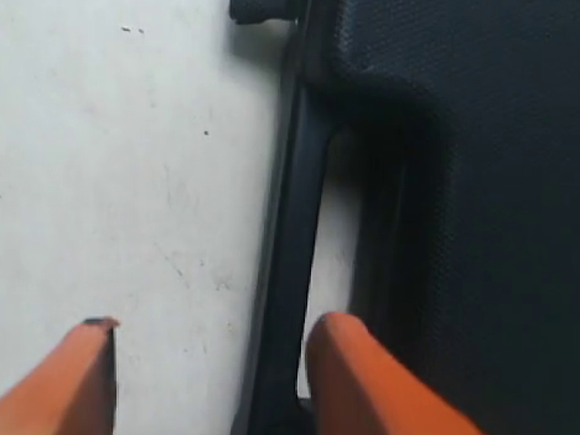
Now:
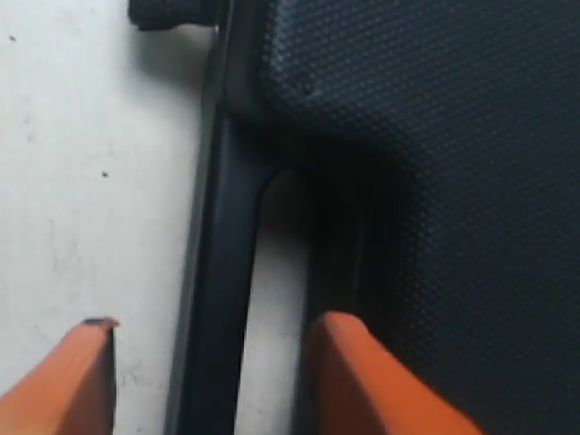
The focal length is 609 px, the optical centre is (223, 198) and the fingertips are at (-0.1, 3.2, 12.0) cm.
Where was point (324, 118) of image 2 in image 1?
[375, 87]
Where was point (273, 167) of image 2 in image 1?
[335, 124]
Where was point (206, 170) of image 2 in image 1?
[287, 130]
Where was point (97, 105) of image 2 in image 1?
[202, 80]
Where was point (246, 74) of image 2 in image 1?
[319, 54]
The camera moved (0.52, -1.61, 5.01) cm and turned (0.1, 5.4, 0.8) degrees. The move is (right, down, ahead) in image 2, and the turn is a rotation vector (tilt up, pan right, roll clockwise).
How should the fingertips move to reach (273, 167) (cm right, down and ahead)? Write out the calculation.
Match in image 1: (335, 124)
Lens distortion: small
Without the rotation = (335, 124) rotated by (-0.1, -5.4, -0.8) degrees = (275, 125)
Disparity in y = 125 - 167 = -42 px
Pixels from centre = 125 - 198 = -73 px
Depth = (focal length * move down - pixels from centre * move ahead) / disparity = (609 * (-1.61) - (-73) * 5.01) / (-42) = (-980.49 - (-365.73)) / (-42) = -614.76 / (-42) = 14.6 cm
Right of the camera = (x - centre x) * depth / focal length = (273 - 223) * 14.6 / 609 = 1.2 cm
Down from the camera = (y - centre y) * depth / focal length = (167 - 198) * 14.6 / 609 = -0.7 cm
From the fingertips = (right, down, depth) - fingertips = (1.2, -0.7, 14.6) - (-0.1, 3.2, 12.0) = (1.3, -3.9, 2.6) cm
Between the fingers? no
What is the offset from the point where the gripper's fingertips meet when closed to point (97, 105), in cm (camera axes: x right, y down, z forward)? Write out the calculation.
Match in image 1: (202, 80)
Lens distortion: small
Without the rotation = (202, 80) rotated by (-0.1, -5.4, -0.8) degrees = (143, 81)
Disparity in x = 143 - 97 = 46 px
Pixels from centre = 143 - 223 = -80 px
Depth = (focal length * move right - pixels from centre * move ahead) / disparity = (609 * 0.52 - (-80) * 5.01) / 46 = (316.68 - (-400.8)) / 46 = 717.48 / 46 = 15.6 cm
Right of the camera = (x - centre x) * depth / focal length = (97 - 223) * 15.6 / 609 = -3.2 cm
Down from the camera = (y - centre y) * depth / focal length = (105 - 198) * 15.6 / 609 = -2.4 cm
From the fingertips = (right, down, depth) - fingertips = (-3.2, -2.4, 15.6) - (-0.1, 3.2, 12.0) = (-3.1, -5.6, 3.6) cm
Between the fingers? no
